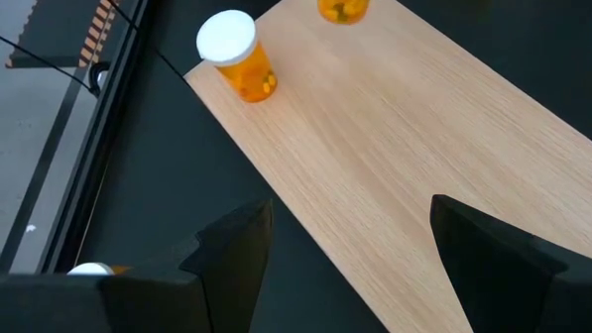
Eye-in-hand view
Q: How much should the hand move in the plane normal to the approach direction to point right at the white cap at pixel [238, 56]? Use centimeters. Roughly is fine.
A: left: 7 / up: 5
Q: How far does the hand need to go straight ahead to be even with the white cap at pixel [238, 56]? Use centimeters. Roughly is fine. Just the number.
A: 14
